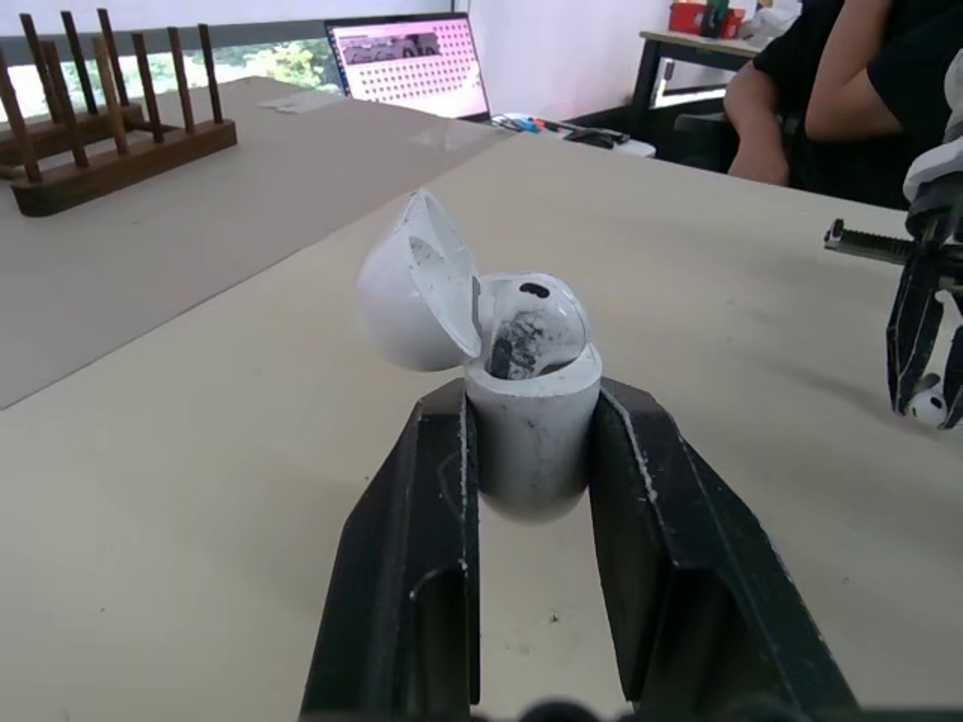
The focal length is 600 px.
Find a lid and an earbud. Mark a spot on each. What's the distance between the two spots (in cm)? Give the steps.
Lid: at (416, 285), depth ≈ 7.9 cm
Earbud: at (539, 324), depth ≈ 8.7 cm
Difference in the image plane ≈ 1.8 cm
Depth difference = 8.7 - 7.9 = 0.8 cm
Total distance = √(difference in the image plane² + depth difference²) = √(1.8² + 0.8²) = 2.0 cm
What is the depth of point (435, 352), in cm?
8.2
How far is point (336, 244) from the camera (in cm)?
36.6
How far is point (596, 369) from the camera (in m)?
0.084
